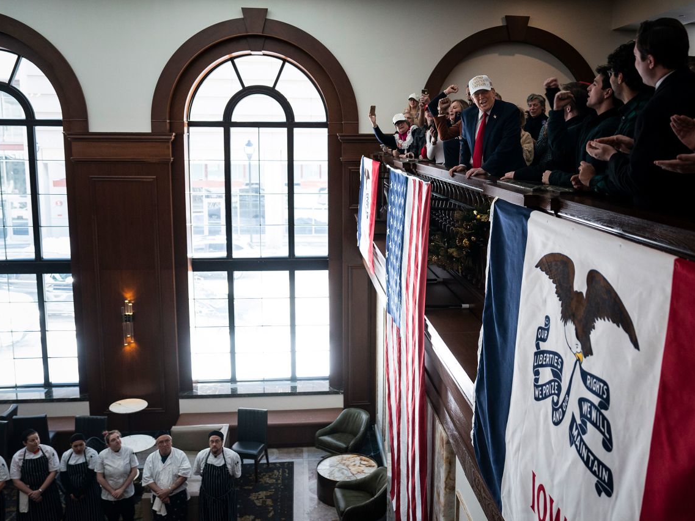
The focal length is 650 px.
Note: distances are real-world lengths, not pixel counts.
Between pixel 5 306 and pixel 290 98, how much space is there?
19.6ft

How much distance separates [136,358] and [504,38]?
7.82m

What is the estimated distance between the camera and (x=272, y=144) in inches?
438

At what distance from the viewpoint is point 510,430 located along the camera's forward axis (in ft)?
8.92

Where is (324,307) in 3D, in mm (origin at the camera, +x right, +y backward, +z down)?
(-408, -11460, 826)

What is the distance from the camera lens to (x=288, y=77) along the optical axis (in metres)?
10.9

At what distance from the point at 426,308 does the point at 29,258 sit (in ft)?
27.9

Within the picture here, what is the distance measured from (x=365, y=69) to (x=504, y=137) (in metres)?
6.53

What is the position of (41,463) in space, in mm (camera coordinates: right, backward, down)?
(-3951, -8413, 2626)

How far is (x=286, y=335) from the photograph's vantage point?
37.7 ft

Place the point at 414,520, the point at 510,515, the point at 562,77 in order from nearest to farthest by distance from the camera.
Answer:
the point at 510,515, the point at 414,520, the point at 562,77

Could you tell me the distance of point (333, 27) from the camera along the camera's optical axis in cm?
1021

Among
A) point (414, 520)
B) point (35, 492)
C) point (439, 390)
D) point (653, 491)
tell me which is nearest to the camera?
point (653, 491)

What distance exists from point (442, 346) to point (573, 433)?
6.54 feet

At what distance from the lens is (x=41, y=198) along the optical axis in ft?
35.4

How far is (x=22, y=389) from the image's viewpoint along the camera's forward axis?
11221mm

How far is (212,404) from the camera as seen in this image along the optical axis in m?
11.1

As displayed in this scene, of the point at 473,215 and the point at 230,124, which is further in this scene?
the point at 230,124

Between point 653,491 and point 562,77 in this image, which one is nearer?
point 653,491

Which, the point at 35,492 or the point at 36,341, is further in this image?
the point at 36,341

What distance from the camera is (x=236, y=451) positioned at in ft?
32.8

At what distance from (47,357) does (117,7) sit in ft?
19.3

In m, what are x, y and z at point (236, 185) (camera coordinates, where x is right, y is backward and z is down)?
(-1.89, -11.17, -1.28)
